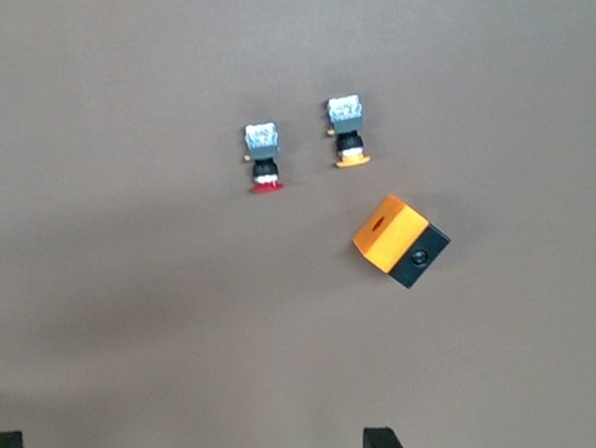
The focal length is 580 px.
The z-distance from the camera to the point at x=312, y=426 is 30in.
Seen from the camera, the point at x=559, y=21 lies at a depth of 26in.
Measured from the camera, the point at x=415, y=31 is 26in away.
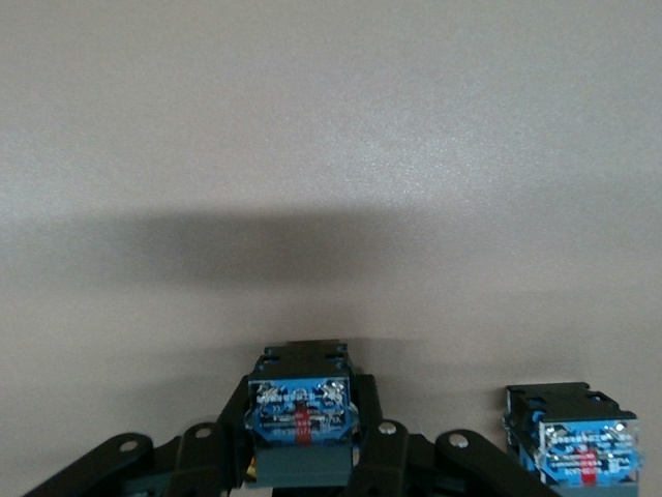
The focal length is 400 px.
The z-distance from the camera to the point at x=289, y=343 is 6in.
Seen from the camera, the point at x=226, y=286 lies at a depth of 6in.
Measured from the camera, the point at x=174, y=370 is 6in away.
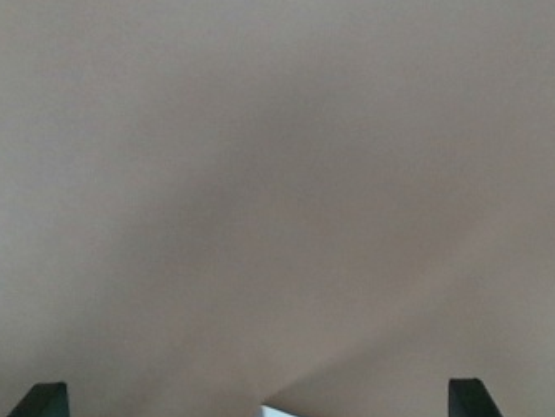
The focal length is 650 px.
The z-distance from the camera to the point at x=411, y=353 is 25in.
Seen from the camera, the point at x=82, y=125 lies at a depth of 22in.
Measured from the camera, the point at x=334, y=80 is 22in away.
